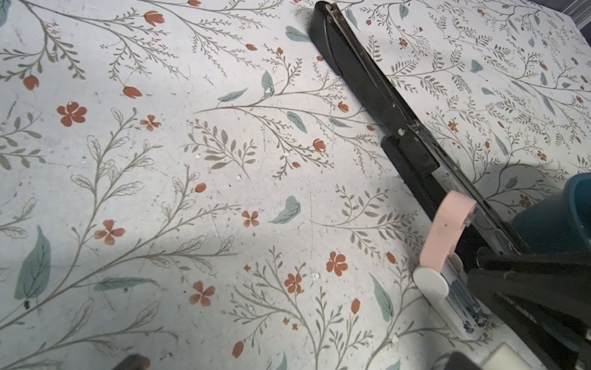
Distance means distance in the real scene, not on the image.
**Kindly provide the distance between the point at (576, 241) and the point at (310, 282).**
Just about 200 millimetres.

**Quick check: how far is the point at (190, 23) from the point at (297, 132)?**
I get 127 millimetres.

**how far is it the point at (94, 299) to the point at (54, 179)**
About 70 millimetres.

**Where along the depth axis is the point at (297, 132), counting from the camera?**
The depth is 253 millimetres.

**Camera-to-point at (310, 282) range?**
I'd say 202 millimetres.

**Distance from camera: which is greater, the point at (54, 179) or the point at (190, 23)?**
It's the point at (190, 23).

**What's the range from the camera to the point at (552, 249)?**
Its depth is about 241 millimetres.

